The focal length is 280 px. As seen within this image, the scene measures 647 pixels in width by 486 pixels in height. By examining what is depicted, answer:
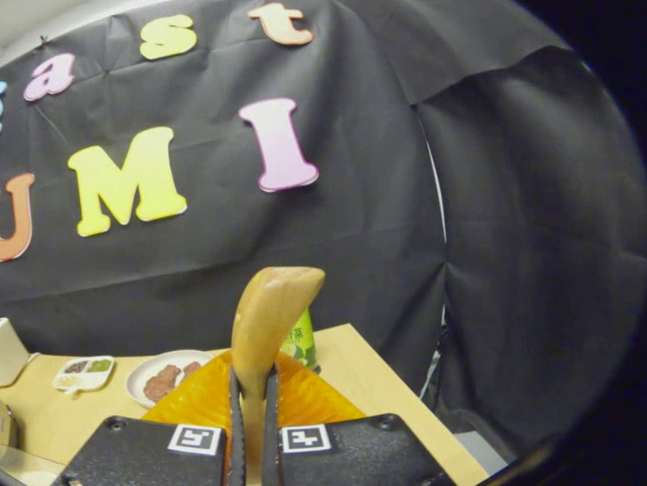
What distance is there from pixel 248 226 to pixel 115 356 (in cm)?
63.3

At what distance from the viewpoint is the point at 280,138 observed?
70.0cm

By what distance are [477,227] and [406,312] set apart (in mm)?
376

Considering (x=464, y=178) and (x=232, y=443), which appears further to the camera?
(x=464, y=178)

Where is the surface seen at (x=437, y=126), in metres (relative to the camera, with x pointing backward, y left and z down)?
(-0.709, -0.379, -0.390)

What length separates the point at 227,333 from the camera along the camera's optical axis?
723 millimetres

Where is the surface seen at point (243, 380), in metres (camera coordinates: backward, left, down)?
(-0.099, 0.031, 0.068)

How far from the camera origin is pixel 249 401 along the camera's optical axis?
96mm

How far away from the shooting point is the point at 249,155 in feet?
2.268

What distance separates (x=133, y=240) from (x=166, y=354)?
378 millimetres

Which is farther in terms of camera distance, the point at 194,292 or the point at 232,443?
the point at 194,292

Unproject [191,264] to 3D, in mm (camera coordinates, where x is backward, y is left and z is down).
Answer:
(-668, 354, 67)

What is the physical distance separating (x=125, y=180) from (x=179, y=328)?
526mm

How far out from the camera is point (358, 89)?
0.737 m

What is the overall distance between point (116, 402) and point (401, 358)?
34.46 inches

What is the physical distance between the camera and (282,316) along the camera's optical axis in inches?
3.94

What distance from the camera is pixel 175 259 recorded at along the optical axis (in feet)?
2.152

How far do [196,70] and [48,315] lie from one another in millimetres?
1023

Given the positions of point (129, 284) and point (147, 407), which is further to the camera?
point (129, 284)

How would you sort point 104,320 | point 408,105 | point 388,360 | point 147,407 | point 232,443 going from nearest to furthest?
point 232,443 → point 147,407 → point 104,320 → point 408,105 → point 388,360

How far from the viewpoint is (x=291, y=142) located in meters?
0.707

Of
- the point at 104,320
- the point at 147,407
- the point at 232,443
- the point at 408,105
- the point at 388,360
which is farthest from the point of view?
the point at 388,360

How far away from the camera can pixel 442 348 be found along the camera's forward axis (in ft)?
2.965
